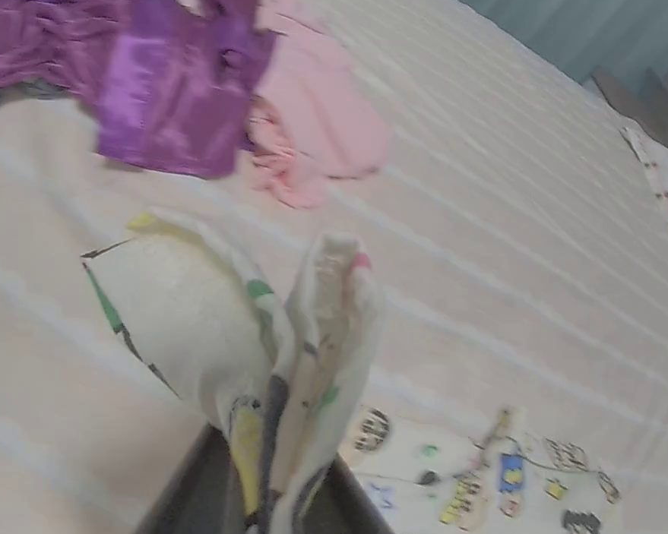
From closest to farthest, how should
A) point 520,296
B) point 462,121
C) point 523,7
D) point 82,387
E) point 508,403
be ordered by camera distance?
point 82,387 < point 508,403 < point 520,296 < point 462,121 < point 523,7

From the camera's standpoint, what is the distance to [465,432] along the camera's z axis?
329mm

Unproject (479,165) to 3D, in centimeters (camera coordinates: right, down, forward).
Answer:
(20.7, -13.6, 53.5)

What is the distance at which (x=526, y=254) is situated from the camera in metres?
0.487

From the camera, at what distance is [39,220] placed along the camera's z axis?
0.234 m

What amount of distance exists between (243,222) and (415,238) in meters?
0.180

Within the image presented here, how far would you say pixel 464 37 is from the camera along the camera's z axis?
811 millimetres

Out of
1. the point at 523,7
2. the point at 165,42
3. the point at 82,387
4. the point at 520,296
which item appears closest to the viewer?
the point at 82,387

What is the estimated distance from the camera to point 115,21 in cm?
25.3

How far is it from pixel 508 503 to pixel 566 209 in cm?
47.3

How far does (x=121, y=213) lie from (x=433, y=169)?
1.190 feet

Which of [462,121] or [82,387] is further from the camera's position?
[462,121]

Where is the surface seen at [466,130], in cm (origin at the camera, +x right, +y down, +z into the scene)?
(20.5, -19.9, 56.8)

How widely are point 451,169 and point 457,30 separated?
1.828ft

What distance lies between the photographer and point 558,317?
18.11 inches

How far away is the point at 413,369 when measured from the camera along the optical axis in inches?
13.13

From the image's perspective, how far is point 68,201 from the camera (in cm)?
25.1

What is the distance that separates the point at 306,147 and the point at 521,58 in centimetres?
92.5

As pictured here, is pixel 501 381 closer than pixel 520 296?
Yes

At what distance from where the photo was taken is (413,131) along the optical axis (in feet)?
1.633

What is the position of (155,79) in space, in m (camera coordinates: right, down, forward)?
(-0.143, -0.152, 0.274)

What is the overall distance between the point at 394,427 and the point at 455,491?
6.8 centimetres

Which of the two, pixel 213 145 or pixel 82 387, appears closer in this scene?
pixel 82 387
